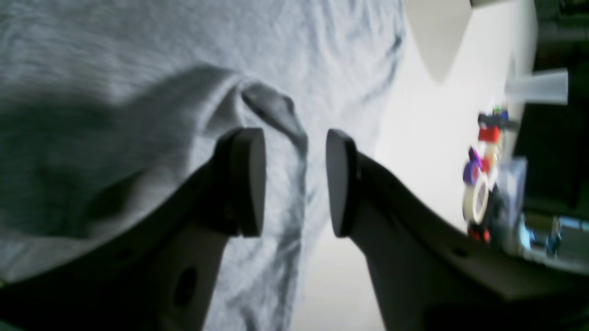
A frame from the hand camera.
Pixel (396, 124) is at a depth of 31.1 cm.
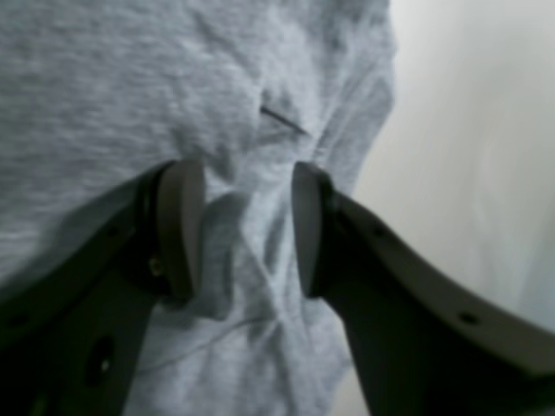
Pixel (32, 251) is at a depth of 9.5 cm.
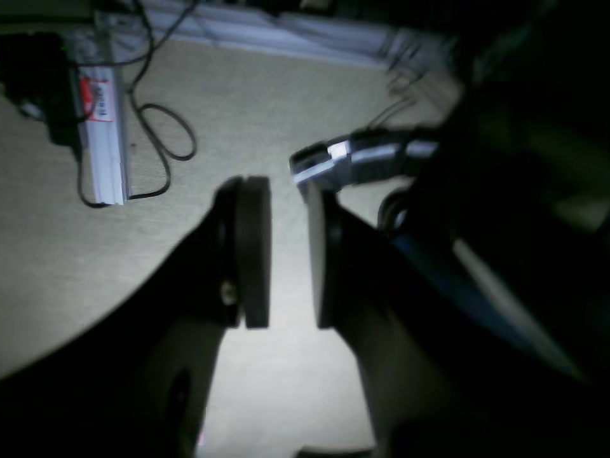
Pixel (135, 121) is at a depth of 75.2 cm.
